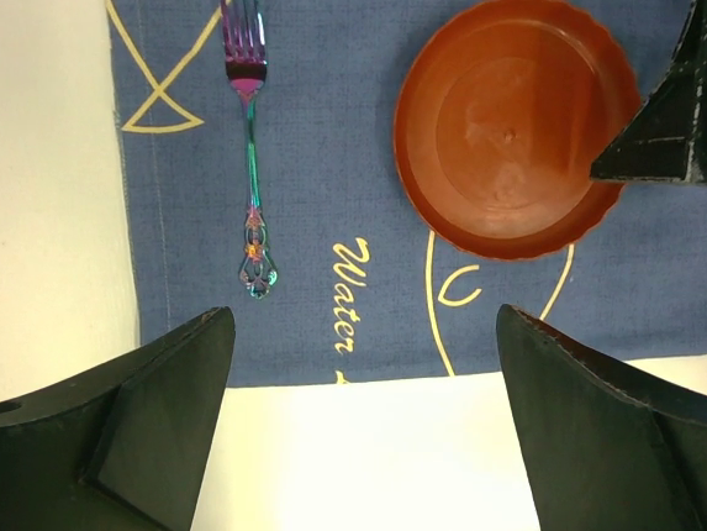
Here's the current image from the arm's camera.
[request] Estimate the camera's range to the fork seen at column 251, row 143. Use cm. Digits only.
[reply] 31.9
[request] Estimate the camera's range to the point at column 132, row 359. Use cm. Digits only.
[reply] 10.1
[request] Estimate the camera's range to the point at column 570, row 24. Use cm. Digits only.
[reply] 31.6
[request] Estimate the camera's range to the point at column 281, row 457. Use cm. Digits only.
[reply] 37.8
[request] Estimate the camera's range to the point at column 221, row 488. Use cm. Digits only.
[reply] 37.8
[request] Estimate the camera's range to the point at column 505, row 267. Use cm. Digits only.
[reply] 36.0
